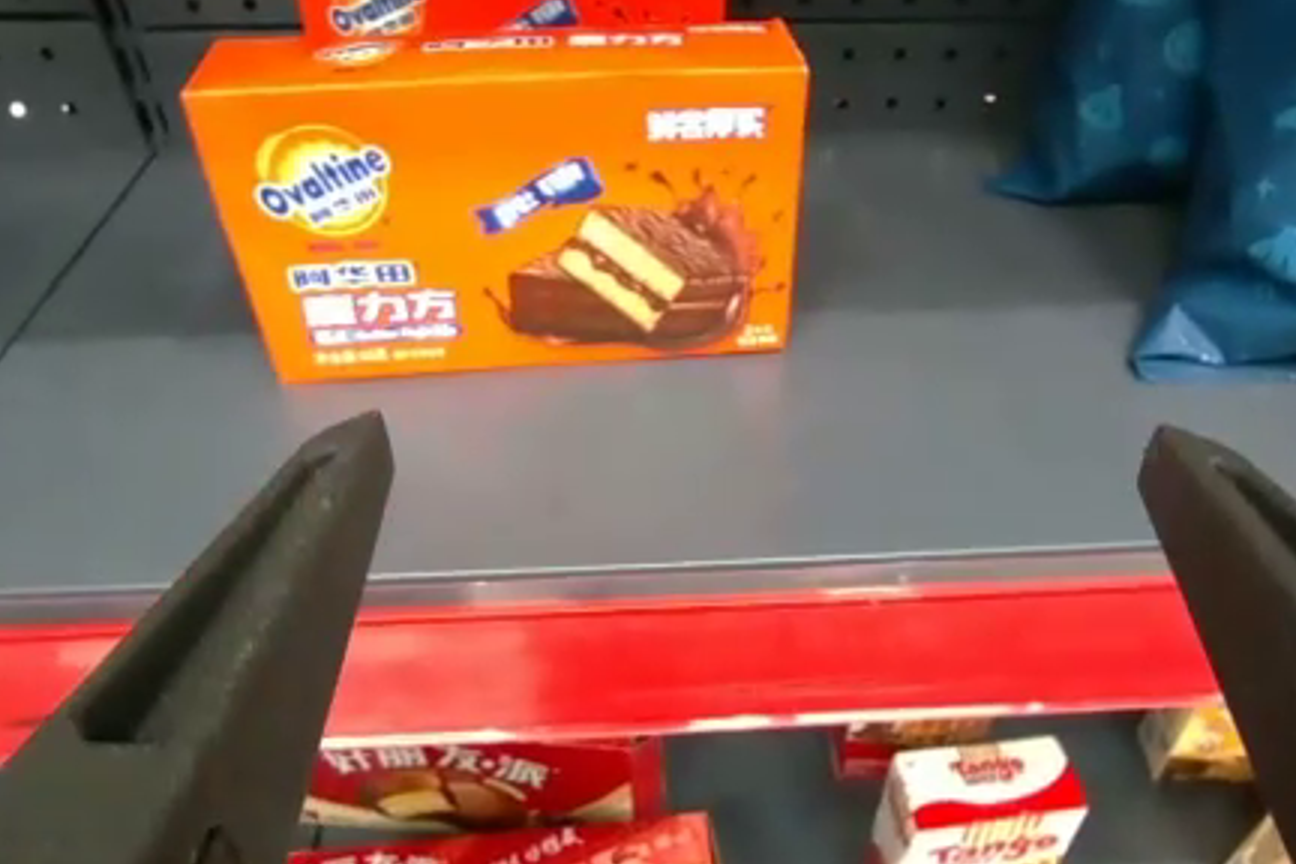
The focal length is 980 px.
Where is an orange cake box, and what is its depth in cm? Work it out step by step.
Location: (985, 805)
Edges: (870, 849), (1078, 827)
Apparent size = √((1078 − 870)² + (849 − 827)²) = 209 px
Real size ≈ 12.2 cm
Distance = focal length × real size / apparent size = 980 × 12.2 / 209 = 57.2 cm
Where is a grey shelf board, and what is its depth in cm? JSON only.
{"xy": [892, 451], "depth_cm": 31.5}
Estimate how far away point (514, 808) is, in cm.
63.2
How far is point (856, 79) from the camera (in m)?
0.50
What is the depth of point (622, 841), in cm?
55.0
